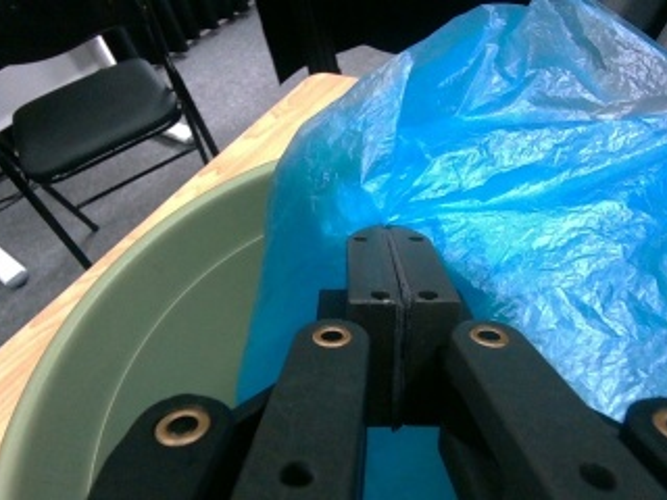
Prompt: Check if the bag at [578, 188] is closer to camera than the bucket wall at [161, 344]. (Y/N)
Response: Y.

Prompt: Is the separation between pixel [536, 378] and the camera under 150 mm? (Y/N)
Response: Y.

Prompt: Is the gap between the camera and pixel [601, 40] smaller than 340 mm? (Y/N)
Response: Y.

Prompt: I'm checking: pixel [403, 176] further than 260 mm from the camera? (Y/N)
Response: N.

